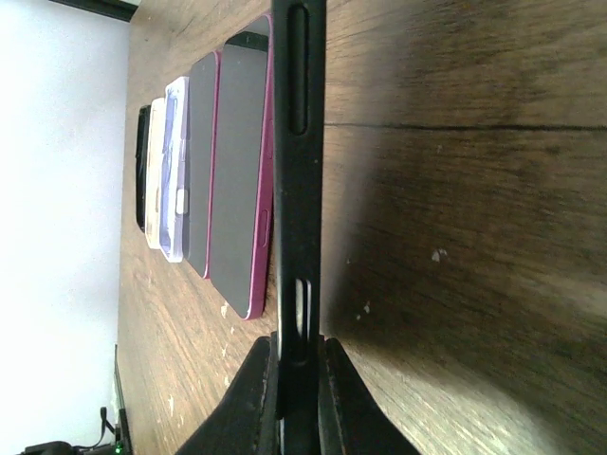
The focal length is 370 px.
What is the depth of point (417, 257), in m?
0.104
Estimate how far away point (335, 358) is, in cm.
7.7
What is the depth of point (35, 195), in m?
0.728
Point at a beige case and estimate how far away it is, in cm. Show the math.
Position in the image: (150, 177)
Opposite edges: (151, 247), (157, 99)
Apparent size = sqrt((157 - 151)^2 + (247 - 99)^2) = 148 px
Real size: about 15.7 cm
Depth = focal length * real size / apparent size = 370 * 15.7 / 148 = 39.2 cm
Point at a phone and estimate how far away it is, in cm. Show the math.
Position in the image: (241, 213)
Opposite edges: (235, 311), (253, 22)
Apparent size = sqrt((253 - 235)^2 + (311 - 22)^2) = 290 px
Real size: about 14.8 cm
Depth = focal length * real size / apparent size = 370 * 14.8 / 290 = 18.9 cm
